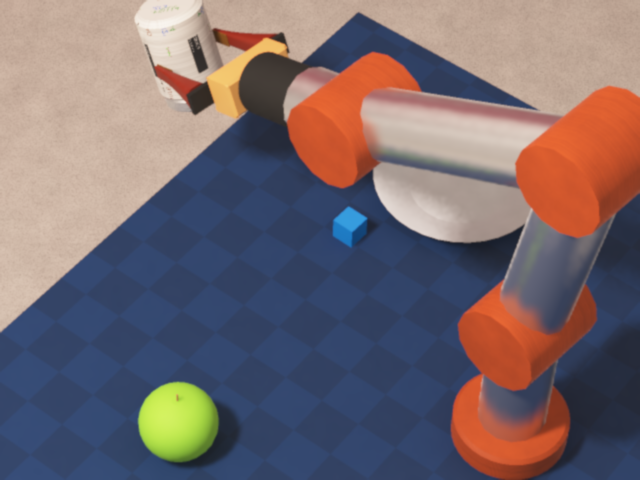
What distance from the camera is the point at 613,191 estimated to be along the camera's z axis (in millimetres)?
1655

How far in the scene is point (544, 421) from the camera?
79.57 inches

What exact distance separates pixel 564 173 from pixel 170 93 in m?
0.580

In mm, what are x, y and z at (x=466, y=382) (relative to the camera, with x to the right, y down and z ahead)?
(156, 152, 2103)

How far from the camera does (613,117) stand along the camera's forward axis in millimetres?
1673

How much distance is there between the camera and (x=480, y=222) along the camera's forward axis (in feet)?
7.352

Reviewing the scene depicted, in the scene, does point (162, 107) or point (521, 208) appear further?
point (162, 107)

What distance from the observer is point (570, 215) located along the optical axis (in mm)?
1683

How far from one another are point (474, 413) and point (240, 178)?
1.421 feet

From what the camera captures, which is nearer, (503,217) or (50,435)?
(50,435)

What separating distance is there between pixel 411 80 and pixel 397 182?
400 mm

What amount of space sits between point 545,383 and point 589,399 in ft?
0.520

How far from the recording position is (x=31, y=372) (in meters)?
2.097

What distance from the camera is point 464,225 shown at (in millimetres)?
2237

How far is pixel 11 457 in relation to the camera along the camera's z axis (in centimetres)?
202.7

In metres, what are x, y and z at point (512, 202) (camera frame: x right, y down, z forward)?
(0.220, -0.043, 2.259)

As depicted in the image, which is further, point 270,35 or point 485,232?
point 485,232
